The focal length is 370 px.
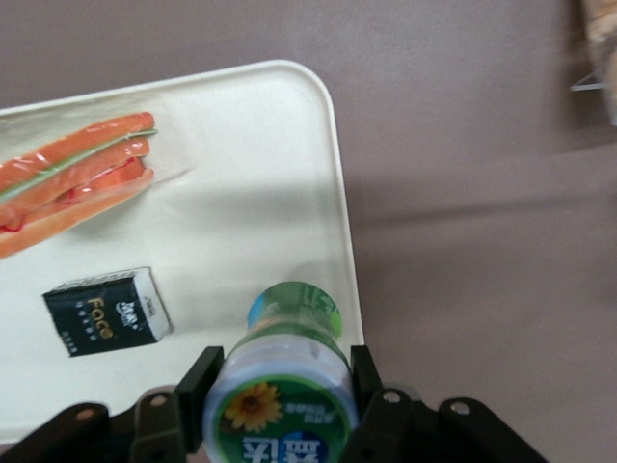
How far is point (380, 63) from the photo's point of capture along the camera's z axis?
23.7 cm

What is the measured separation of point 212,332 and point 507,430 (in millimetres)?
243

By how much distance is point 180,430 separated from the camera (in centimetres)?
8.7

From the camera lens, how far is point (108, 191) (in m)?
0.225

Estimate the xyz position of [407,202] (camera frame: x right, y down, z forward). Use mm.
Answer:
(66, -21, 261)

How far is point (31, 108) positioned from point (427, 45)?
0.874 ft

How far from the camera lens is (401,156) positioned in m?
0.252

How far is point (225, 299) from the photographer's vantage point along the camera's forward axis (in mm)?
286

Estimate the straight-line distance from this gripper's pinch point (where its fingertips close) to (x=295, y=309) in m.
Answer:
0.021

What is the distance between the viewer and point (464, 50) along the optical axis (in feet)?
0.760

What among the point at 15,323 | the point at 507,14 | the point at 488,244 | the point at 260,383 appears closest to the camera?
the point at 260,383

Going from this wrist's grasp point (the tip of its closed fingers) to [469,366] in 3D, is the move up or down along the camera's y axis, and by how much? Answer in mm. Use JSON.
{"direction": "down", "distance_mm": 53}

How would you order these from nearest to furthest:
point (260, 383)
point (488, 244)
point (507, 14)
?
point (260, 383)
point (507, 14)
point (488, 244)

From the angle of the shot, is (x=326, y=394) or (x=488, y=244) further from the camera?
(x=488, y=244)

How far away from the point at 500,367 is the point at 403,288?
104mm

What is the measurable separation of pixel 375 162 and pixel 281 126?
0.068 m

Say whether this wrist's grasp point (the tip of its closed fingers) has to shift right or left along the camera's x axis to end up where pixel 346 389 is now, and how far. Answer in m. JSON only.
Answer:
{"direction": "right", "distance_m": 0.021}

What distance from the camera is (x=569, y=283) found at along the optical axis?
0.886 ft

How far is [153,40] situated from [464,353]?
31.7 centimetres

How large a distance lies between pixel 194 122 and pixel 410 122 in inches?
5.72

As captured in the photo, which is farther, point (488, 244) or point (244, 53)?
point (488, 244)

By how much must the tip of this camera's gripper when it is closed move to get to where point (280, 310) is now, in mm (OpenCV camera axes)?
(-5, -19, 9)

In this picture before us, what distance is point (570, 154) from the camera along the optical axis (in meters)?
0.245

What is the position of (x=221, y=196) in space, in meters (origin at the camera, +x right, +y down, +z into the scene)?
(-0.065, -0.026, 0.265)

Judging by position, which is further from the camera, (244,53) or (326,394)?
(244,53)

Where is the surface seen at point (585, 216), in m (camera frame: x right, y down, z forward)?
(0.190, -0.011, 0.256)

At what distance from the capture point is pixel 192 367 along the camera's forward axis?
0.127 meters
